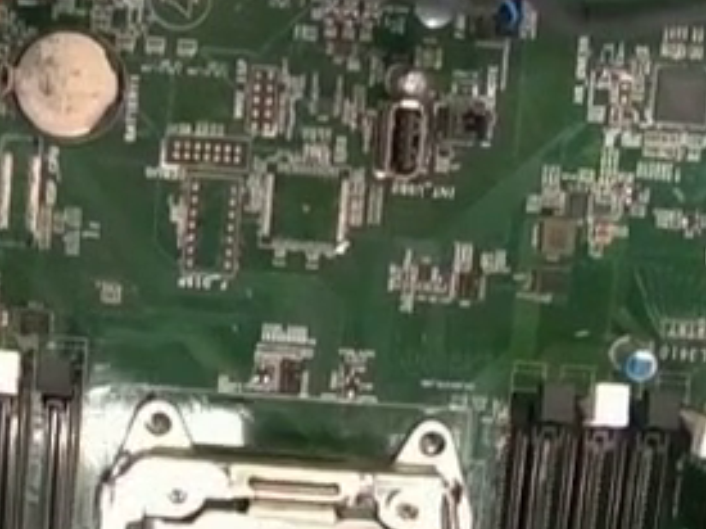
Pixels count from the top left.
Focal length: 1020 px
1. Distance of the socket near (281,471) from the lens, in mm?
207 millimetres
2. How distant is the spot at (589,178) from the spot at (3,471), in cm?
13.3 centimetres
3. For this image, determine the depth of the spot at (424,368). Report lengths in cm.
21.4 centimetres
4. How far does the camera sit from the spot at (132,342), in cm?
20.5 centimetres
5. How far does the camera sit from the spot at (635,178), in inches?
8.4 inches
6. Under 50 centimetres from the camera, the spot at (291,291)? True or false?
true
